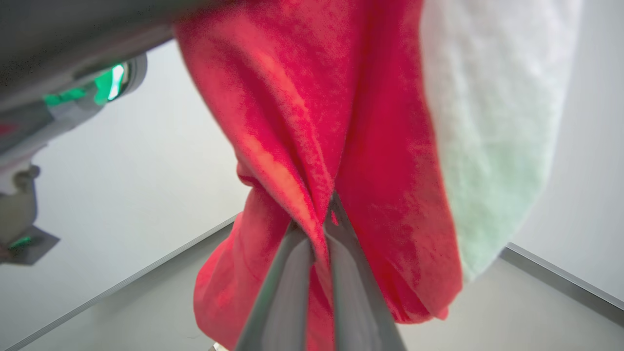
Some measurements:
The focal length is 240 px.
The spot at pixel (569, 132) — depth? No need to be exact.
Roughly 40cm
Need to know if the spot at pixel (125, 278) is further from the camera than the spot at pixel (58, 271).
Yes
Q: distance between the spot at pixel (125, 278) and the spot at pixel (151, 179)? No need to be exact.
Roughly 26cm
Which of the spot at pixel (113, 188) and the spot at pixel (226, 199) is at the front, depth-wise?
The spot at pixel (113, 188)
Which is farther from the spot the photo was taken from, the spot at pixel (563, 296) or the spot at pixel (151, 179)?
The spot at pixel (563, 296)
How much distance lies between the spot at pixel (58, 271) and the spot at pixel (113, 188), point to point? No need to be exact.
Roughly 20cm
